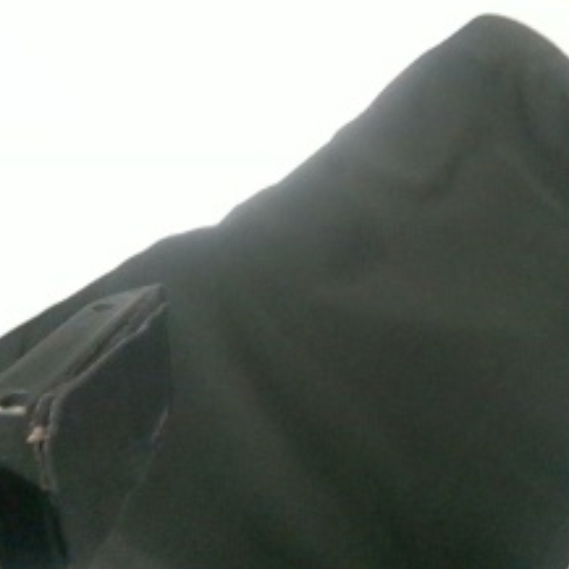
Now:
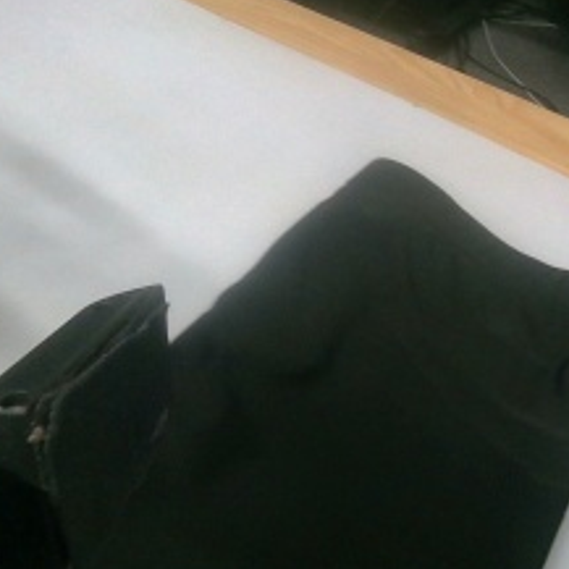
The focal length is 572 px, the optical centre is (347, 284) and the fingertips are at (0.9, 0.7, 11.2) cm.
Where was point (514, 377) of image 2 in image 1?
out of view
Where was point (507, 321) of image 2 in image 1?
out of view
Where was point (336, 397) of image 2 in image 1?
[459, 208]
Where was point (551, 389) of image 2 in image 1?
out of view
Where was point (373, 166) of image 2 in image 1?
[478, 21]
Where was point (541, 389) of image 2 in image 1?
out of view
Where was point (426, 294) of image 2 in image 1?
[537, 127]
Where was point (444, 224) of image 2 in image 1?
[551, 67]
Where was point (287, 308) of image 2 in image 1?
[406, 136]
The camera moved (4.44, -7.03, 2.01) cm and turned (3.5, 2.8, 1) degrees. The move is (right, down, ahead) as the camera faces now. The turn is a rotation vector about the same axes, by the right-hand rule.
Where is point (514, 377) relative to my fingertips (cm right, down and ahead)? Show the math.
In image 1: out of view, so can't triangulate
Depth by eye ≈ 26.0 cm
Right of the camera = (x - centre x) * depth / focal length = (514 - 347) * 26.0 / 572 = 7.6 cm
Down from the camera = (y - centre y) * depth / focal length = (377 - 284) * 26.0 / 572 = 4.2 cm
From the fingertips = (right, down, depth) - fingertips = (7.6, 4.2, 26.0) - (0.9, 0.7, 11.2) = (6.7, 3.5, 14.8) cm
Is that point where the fingertips would close? no
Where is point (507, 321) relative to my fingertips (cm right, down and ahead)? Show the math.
In image 1: out of view, so can't triangulate
Depth by eye ≈ 27.6 cm
Right of the camera = (x - centre x) * depth / focal length = (507 - 347) * 27.6 / 572 = 7.7 cm
Down from the camera = (y - centre y) * depth / focal length = (321 - 284) * 27.6 / 572 = 1.8 cm
From the fingertips = (right, down, depth) - fingertips = (7.7, 1.8, 27.6) - (0.9, 0.7, 11.2) = (6.8, 1.1, 16.4) cm
Is that point where the fingertips would close? no
